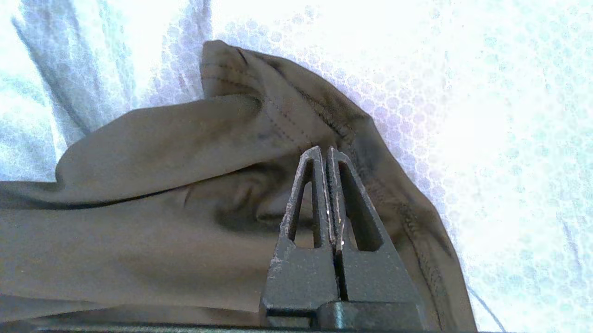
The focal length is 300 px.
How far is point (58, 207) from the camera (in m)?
0.162
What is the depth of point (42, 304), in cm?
16.0
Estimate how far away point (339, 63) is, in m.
0.174
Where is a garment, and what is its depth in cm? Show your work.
Location: (147, 232)
Endpoints: (236, 310), (242, 49)
Size in pixels = √((242 − 236)² + (310 − 49)²) = 261 px
True size ≈ 13.9 cm
Depth = focal length × true size / size in pixels = 300 × 13.9 / 261 = 16.0 cm
